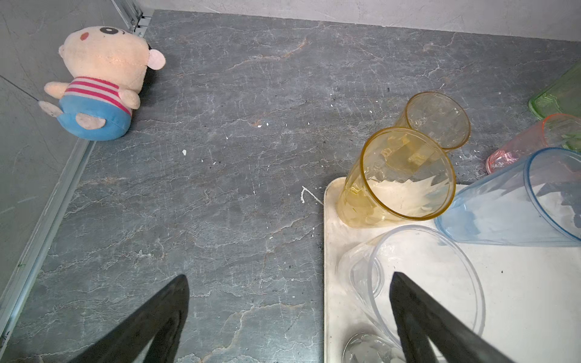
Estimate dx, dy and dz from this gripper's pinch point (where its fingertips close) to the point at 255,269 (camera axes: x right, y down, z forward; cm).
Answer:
(-4.7, 7.3, 18.2)

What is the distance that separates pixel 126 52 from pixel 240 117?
0.187 m

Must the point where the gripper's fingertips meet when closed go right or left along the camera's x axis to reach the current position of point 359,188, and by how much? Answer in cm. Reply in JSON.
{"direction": "right", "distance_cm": 6.4}

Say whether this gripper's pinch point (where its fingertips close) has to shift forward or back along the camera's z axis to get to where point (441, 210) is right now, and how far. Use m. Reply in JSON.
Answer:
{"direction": "forward", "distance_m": 0.070}

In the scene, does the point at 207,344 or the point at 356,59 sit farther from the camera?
the point at 356,59

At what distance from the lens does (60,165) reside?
14.36 inches

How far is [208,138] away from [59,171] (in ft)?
0.913

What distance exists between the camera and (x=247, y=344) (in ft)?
0.813

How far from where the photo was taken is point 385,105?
381 millimetres

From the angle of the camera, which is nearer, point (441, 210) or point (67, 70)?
point (441, 210)

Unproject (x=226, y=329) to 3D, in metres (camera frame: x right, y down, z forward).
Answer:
(-0.079, 0.182, 0.253)

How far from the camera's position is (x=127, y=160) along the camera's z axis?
328 mm

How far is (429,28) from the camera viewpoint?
463 mm

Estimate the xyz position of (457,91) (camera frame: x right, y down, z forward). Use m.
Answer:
(0.327, -0.149, 0.398)

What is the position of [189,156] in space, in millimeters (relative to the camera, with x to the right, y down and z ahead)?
(-165, -24, 333)

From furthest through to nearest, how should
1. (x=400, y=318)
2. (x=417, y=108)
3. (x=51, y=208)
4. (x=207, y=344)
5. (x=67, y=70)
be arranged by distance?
(x=67, y=70) → (x=51, y=208) → (x=417, y=108) → (x=207, y=344) → (x=400, y=318)

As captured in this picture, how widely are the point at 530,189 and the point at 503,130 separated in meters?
0.279

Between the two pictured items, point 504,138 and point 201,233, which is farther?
point 504,138

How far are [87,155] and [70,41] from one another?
155 millimetres

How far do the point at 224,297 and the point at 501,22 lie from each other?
0.758 m

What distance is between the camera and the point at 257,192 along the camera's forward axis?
315 millimetres

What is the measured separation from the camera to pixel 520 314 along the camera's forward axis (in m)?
0.265

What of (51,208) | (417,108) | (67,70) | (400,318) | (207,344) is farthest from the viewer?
(67,70)

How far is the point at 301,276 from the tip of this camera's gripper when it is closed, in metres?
0.199

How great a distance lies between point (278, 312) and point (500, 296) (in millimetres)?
296

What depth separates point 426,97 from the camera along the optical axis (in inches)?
10.92

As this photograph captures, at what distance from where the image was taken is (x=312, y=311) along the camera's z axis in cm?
26.2
